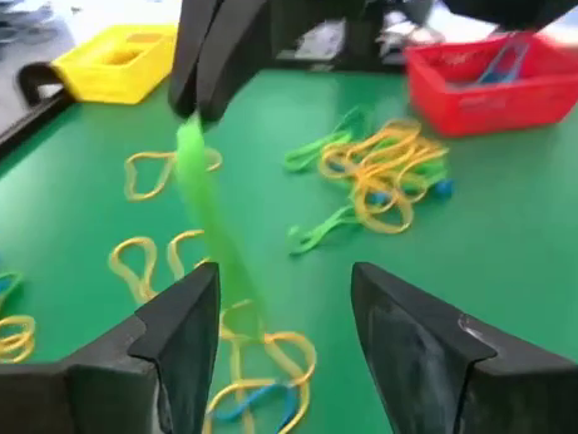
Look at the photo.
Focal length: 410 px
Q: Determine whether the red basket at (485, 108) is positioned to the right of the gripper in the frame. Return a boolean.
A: true
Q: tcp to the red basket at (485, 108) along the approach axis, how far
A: 30 centimeters
